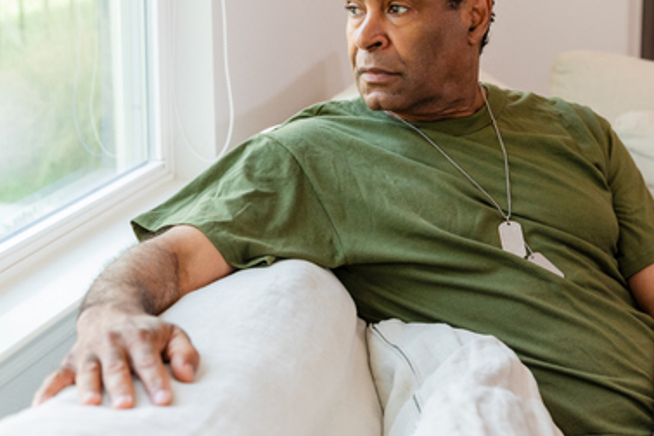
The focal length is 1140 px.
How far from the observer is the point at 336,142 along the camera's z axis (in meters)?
1.46

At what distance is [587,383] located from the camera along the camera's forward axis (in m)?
1.33

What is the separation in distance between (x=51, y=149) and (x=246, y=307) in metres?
0.70

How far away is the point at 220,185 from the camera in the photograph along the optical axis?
4.51 ft

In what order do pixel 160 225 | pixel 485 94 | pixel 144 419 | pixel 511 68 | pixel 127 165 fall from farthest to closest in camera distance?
pixel 511 68
pixel 127 165
pixel 485 94
pixel 160 225
pixel 144 419

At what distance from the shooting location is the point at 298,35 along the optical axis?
7.58 feet

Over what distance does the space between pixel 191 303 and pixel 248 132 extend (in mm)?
931

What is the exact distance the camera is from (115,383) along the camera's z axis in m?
0.87

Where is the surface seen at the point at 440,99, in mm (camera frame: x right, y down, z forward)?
(153, -161, 1529)

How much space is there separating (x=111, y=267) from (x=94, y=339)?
0.22m

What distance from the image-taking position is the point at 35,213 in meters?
1.64

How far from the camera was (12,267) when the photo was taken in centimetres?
152

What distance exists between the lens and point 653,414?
1.34m

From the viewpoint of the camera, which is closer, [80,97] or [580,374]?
[580,374]

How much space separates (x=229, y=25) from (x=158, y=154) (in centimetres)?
26

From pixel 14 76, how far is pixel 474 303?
698mm

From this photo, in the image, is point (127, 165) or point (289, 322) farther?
point (127, 165)

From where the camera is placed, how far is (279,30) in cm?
219

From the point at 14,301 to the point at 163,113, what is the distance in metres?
0.60

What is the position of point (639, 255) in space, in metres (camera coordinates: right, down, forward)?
(0.43, 0.05, 1.53)

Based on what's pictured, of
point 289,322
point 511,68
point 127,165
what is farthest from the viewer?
point 511,68

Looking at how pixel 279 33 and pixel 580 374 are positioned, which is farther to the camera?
pixel 279 33

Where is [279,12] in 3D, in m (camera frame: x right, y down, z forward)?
(-0.09, -0.39, 2.18)
